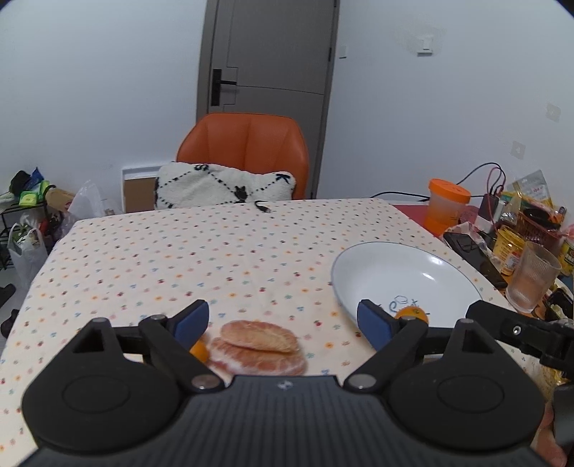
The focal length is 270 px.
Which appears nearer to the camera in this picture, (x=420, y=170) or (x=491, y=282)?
(x=491, y=282)

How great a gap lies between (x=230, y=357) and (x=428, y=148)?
1154mm

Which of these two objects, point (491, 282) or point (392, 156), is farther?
point (392, 156)

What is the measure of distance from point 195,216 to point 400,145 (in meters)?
1.085

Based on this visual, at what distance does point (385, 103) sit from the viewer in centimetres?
119.2

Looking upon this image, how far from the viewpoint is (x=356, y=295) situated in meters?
0.314

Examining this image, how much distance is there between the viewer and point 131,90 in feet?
4.002

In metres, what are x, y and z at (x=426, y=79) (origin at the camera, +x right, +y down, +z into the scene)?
(0.629, -0.712, 0.910)

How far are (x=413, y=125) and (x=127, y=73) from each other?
5.251ft

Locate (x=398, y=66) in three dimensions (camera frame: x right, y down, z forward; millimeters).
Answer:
(566, -865, 1037)

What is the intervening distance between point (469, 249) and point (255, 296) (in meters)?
0.421

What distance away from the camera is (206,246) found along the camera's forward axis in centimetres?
39.2

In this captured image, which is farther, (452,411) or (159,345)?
(159,345)

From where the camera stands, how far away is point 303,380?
62 mm

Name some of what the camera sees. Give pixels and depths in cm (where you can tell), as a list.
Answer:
- counter (179, 258): 35.9 cm
- small orange fruit (200, 351)

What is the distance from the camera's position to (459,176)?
0.877 m

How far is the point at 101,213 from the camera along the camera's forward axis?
4.146 ft

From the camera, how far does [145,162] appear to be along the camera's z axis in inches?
58.15
